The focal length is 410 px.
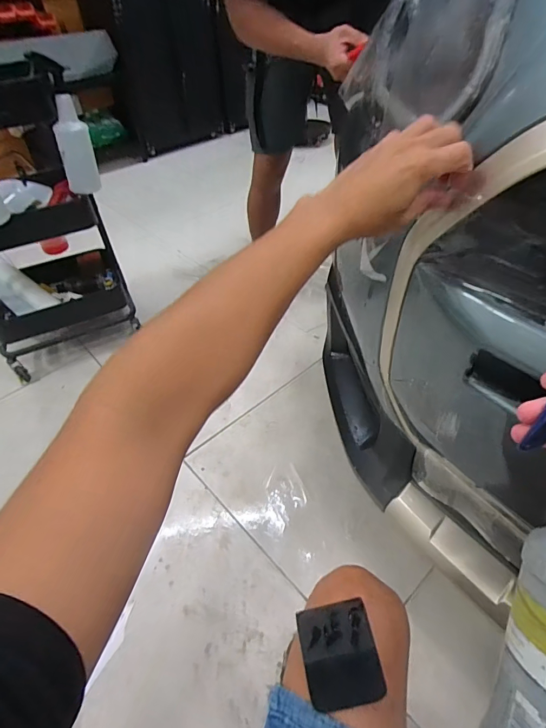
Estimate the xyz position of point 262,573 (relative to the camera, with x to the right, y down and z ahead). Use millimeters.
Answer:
(-23, 464, 901)

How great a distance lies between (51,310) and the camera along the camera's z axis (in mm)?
1493

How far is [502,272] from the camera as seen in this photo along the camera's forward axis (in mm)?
357

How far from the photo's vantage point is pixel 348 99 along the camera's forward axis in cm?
65.3

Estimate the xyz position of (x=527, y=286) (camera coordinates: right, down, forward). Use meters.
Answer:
(0.216, -0.066, 0.345)

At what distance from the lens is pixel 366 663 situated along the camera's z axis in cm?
35.0

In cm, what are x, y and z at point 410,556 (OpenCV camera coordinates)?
(29.0, 40.6, 85.8)

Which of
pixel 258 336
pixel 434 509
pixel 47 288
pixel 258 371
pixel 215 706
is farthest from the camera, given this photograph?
pixel 47 288

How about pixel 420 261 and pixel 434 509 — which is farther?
pixel 434 509

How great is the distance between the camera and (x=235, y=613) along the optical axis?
844mm

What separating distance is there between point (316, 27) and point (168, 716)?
1.554 meters

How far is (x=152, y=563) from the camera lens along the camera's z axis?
920mm

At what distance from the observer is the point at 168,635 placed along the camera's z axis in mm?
832

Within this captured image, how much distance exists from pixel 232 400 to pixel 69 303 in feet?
2.421

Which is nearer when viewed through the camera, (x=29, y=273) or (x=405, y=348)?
(x=405, y=348)

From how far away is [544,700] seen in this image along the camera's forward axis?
21.5cm

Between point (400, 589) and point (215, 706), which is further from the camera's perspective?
point (400, 589)

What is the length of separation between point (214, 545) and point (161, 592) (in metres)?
0.146

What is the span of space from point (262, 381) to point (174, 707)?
83.2 centimetres

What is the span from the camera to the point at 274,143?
1.241 meters

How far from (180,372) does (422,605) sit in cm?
82.3

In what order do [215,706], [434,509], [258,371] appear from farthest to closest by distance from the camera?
[258,371]
[215,706]
[434,509]

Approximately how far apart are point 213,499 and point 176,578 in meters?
0.202
